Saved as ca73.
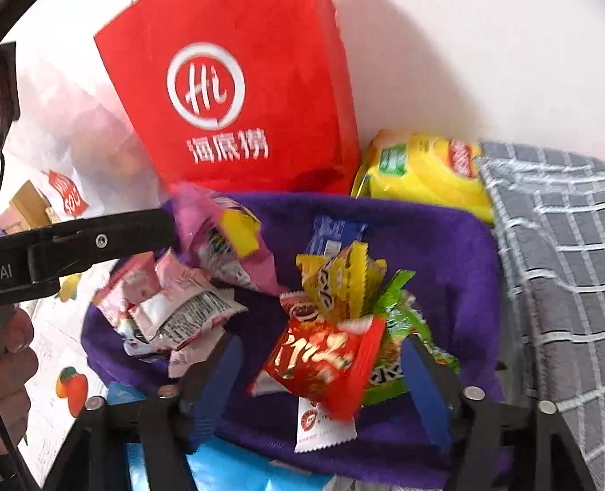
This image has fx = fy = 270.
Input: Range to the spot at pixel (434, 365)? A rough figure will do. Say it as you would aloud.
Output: eight centimetres
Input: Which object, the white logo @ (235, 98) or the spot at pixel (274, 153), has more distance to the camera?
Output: the spot at pixel (274, 153)
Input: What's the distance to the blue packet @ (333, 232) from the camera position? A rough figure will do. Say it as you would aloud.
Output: twenty-three centimetres
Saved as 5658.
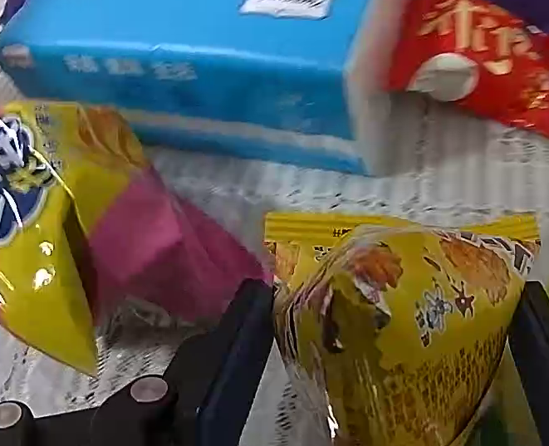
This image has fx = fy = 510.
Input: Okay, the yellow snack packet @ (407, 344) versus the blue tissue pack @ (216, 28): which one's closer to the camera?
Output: the yellow snack packet
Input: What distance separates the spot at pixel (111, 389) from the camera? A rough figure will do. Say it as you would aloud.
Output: fifteen centimetres
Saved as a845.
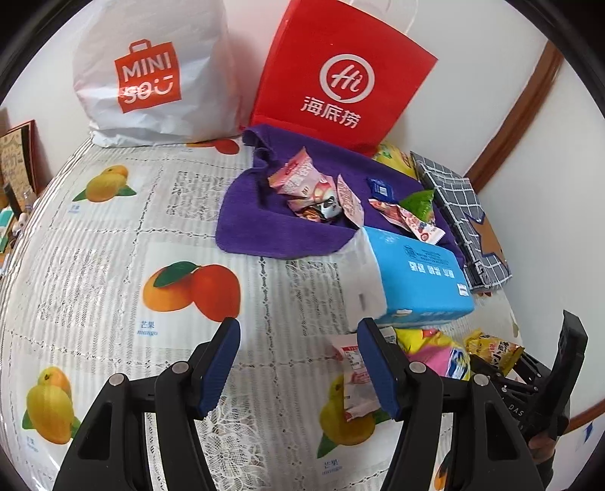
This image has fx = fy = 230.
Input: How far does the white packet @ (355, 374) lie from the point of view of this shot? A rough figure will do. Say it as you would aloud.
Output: sixteen centimetres
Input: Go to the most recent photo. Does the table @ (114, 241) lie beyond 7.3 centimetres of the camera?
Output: yes
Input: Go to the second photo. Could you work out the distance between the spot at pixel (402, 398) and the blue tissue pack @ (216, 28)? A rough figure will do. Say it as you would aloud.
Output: eleven centimetres
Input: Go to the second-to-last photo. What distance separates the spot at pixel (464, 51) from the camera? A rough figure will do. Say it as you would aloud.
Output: fifteen centimetres
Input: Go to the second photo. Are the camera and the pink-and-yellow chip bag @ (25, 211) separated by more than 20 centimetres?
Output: no
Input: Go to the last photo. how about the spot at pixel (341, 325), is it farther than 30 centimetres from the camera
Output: no
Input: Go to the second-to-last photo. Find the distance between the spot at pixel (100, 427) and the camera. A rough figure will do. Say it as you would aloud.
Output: eight centimetres
